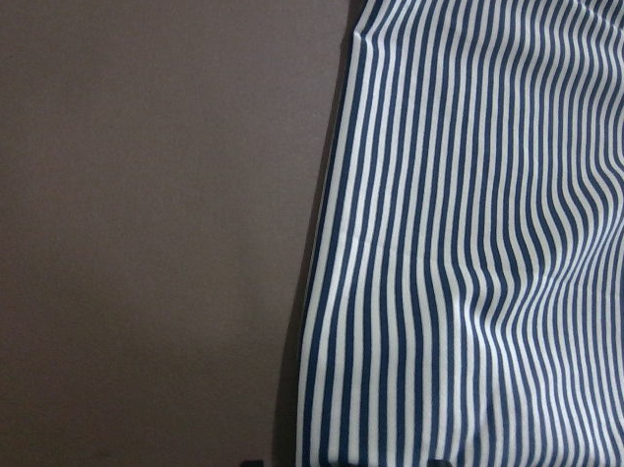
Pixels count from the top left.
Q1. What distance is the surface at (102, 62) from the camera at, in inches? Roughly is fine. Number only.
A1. 7

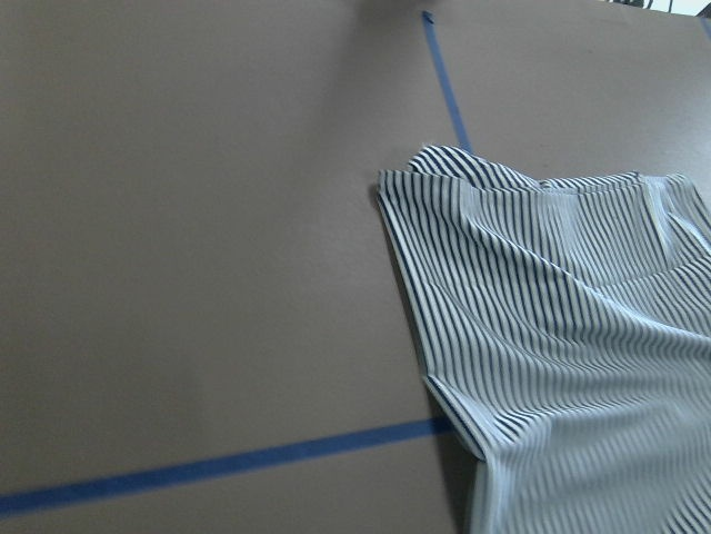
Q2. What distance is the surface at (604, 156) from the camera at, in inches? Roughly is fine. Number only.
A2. 18

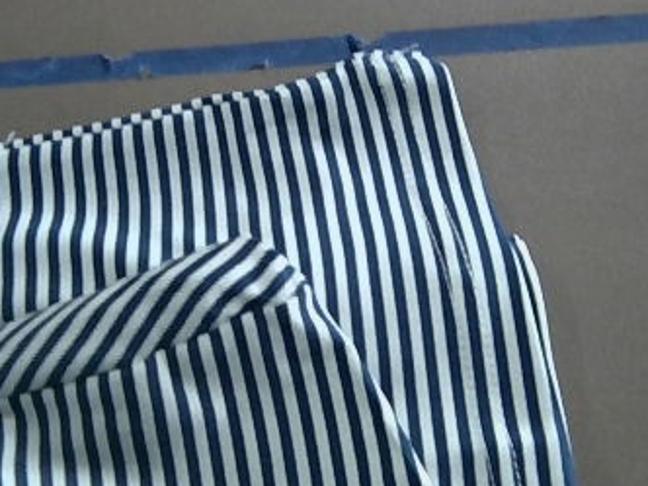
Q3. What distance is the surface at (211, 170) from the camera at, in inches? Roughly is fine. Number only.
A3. 11

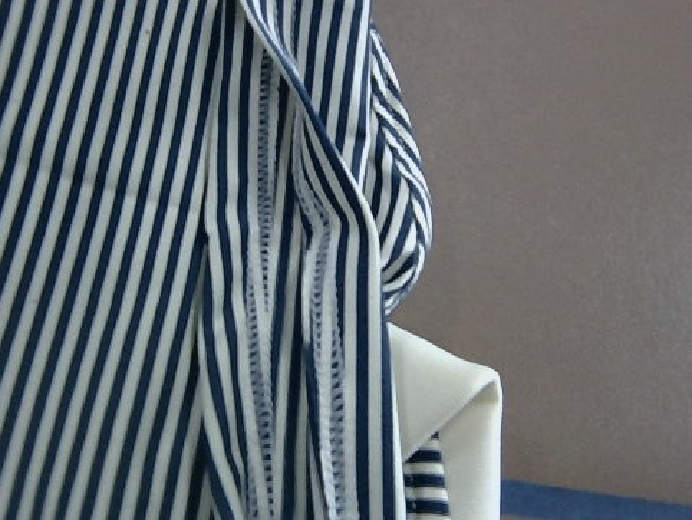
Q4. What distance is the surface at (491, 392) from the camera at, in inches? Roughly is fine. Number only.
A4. 7

